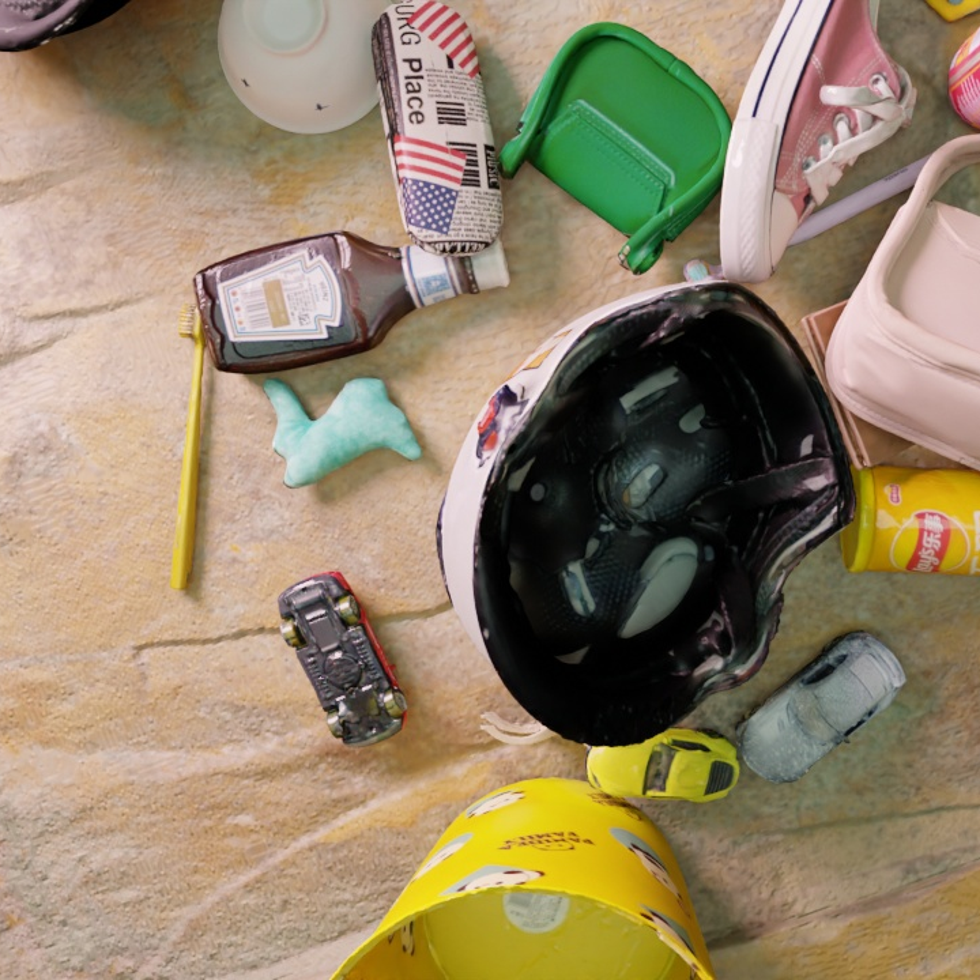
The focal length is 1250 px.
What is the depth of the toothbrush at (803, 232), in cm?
80.6
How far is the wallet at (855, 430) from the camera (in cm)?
78.1
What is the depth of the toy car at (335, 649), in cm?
81.8
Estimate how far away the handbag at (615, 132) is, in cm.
77.8
